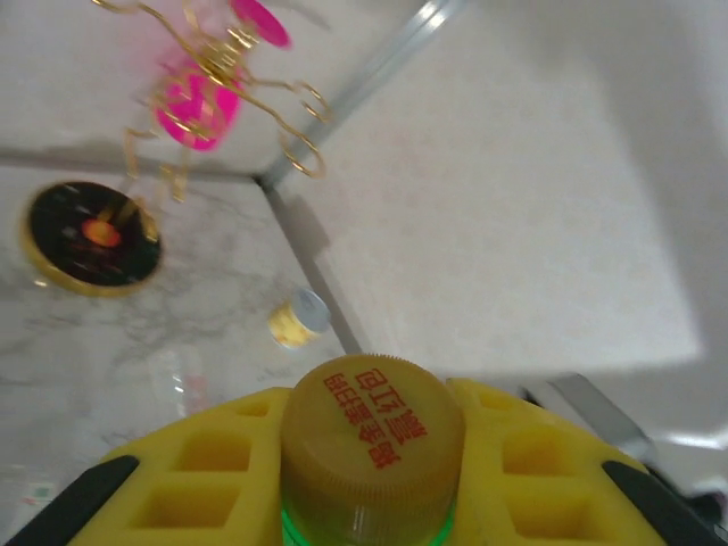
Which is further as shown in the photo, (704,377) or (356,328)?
(356,328)

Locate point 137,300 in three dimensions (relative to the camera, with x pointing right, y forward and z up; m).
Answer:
(-0.278, 0.546, -0.037)

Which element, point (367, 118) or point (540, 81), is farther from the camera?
point (367, 118)

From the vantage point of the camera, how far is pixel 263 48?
0.586m

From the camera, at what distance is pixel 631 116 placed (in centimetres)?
57.4

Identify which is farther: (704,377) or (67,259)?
(704,377)

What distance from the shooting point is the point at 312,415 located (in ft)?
0.245

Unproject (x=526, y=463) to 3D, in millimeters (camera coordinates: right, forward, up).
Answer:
(26, 71, -31)

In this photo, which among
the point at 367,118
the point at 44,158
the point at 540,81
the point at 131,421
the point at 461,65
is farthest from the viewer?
the point at 367,118

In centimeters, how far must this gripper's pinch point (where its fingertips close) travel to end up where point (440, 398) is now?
2.0

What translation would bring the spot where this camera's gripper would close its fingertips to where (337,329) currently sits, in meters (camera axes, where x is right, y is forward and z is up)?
(-0.047, 0.728, -0.078)

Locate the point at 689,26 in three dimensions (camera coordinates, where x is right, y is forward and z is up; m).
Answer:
(0.394, 0.532, 0.294)

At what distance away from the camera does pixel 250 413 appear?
0.078 metres

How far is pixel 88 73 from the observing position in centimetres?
48.8

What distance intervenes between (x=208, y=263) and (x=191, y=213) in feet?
0.296

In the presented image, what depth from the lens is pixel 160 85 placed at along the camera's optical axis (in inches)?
21.84

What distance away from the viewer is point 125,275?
0.529 meters

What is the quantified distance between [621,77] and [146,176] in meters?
0.674

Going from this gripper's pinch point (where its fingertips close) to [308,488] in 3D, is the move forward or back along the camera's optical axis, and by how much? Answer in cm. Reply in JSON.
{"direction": "back", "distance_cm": 2.8}

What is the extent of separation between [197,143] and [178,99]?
0.055 m

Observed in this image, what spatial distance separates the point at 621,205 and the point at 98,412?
2.211 ft

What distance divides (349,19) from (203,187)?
0.346 metres

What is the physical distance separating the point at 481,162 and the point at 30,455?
654 mm

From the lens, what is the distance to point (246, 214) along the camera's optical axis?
782mm

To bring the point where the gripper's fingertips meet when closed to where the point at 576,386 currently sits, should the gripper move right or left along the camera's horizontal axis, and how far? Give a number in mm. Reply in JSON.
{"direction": "right", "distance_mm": 77}

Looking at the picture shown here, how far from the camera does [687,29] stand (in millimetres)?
533

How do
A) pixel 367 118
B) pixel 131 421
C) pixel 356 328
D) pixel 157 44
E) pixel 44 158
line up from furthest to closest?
1. pixel 356 328
2. pixel 367 118
3. pixel 44 158
4. pixel 157 44
5. pixel 131 421
